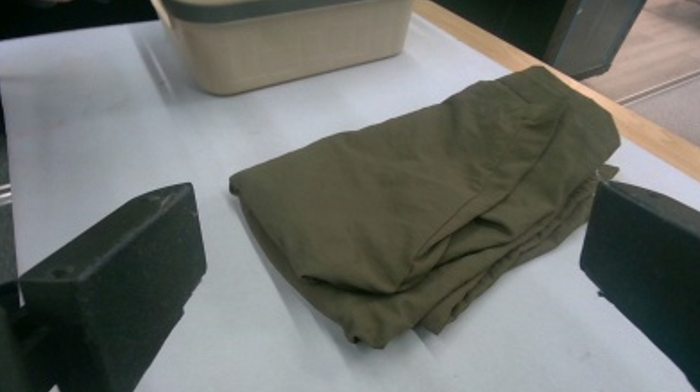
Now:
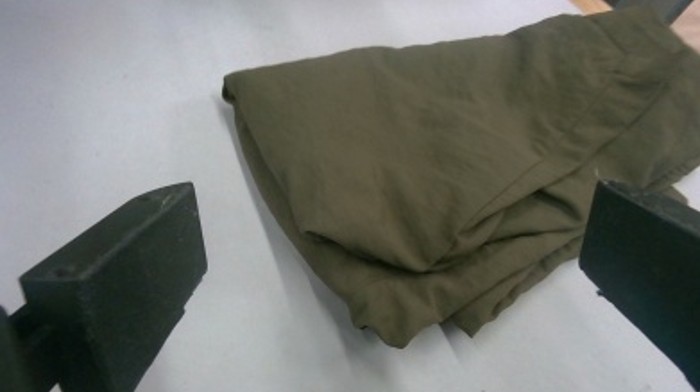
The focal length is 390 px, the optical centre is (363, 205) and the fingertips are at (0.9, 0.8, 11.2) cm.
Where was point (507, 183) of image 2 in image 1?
[448, 217]
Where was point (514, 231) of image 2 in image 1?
[461, 252]
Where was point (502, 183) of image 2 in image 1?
[443, 218]
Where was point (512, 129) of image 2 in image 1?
[453, 175]
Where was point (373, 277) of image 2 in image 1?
[357, 302]
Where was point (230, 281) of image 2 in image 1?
[253, 325]
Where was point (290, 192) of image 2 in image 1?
[287, 251]
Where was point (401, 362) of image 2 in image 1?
[389, 363]
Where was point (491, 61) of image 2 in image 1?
[430, 127]
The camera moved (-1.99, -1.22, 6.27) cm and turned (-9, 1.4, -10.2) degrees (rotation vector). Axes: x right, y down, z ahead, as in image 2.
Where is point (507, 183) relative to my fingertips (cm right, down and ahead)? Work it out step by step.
Match in image 1: (448, 217)
Lens distortion: small
Without the rotation = (448, 217) rotated by (9, -1.4, 10.2) degrees = (440, 170)
Parallax in x = 440 - 507 = -67 px
Pixels from centre = 440 - 363 = 77 px
Depth = (focal length · move right - pixels from centre · move ahead) / parallax = (390 · (-1.99) - 77 · 6.27) / (-67) = (-776.1 - 482.79) / (-67) = -1258.89 / (-67) = 18.8 cm
Right of the camera = (x - centre x) · depth / focal length = (507 - 363) · 18.8 / 390 = 6.9 cm
Down from the camera = (y - centre y) · depth / focal length = (183 - 205) · 18.8 / 390 = -1.1 cm
Offset = (right, down, depth) - fingertips = (6.9, -1.1, 18.8) - (0.9, 0.8, 11.2) = (6.0, -1.9, 7.6) cm
If I closed now, would that point be between the fingertips? no
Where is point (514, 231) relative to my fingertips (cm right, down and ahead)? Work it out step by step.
Match in image 1: (461, 252)
Lens distortion: small
Without the rotation = (461, 252) rotated by (9, -1.4, 10.2) degrees = (446, 206)
Parallax in x = 446 - 514 = -68 px
Pixels from centre = 446 - 363 = 83 px
Depth = (focal length · move right - pixels from centre · move ahead) / parallax = (390 · (-1.99) - 83 · 6.27) / (-68) = (-776.1 - 520.41) / (-68) = -1296.51 / (-68) = 19.1 cm
Right of the camera = (x - centre x) · depth / focal length = (514 - 363) · 19.1 / 390 = 7.4 cm
Down from the camera = (y - centre y) · depth / focal length = (231 - 205) · 19.1 / 390 = 1.3 cm
Offset = (right, down, depth) - fingertips = (7.4, 1.3, 19.1) - (0.9, 0.8, 11.2) = (6.5, 0.5, 7.9) cm
If I closed now, would that point be between the fingertips? no
